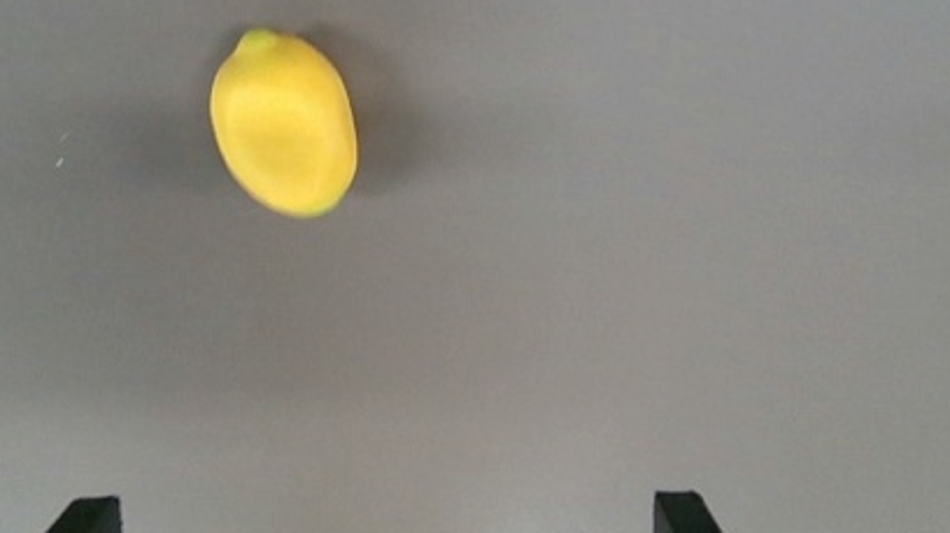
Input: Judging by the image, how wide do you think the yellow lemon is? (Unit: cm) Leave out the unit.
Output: 6
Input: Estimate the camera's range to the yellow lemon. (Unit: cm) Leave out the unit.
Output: 40
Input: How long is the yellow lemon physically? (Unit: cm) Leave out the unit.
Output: 9
